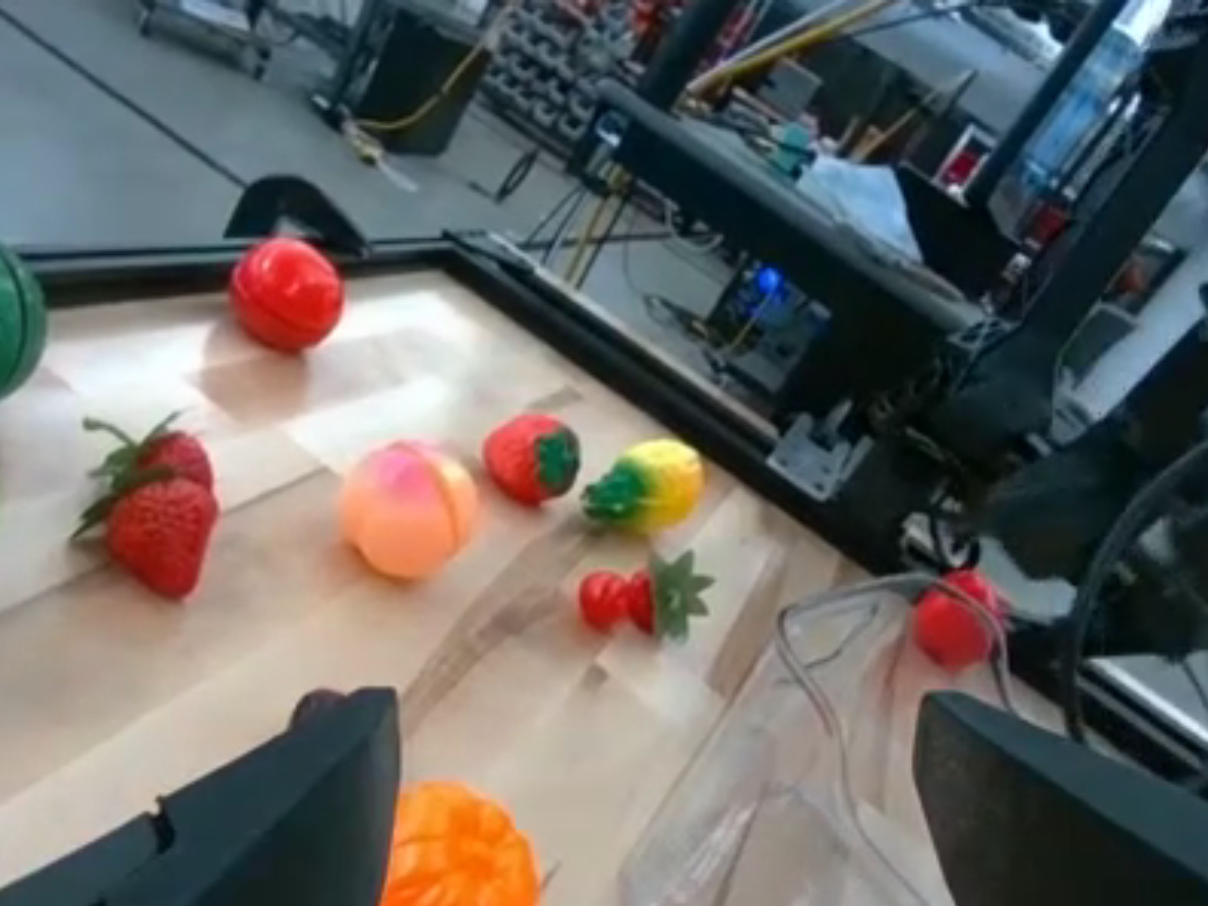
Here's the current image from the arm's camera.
Compared with the small strawberry near (169,446), which side is the produce near (642,498) on in the image, left or right?
right
The small strawberry near (169,446) is where the produce near (642,498) needs to go. Does it have to move closer to the camera or farther from the camera?
closer
To reach the produce near (642,498), which way would the orange toy near (459,898) need to slide across the image, right or left?
right
Taking the small strawberry near (169,446) as the reference, is the red toy strawberry near (535,443) farther or closer from the camera's point of view?
farther
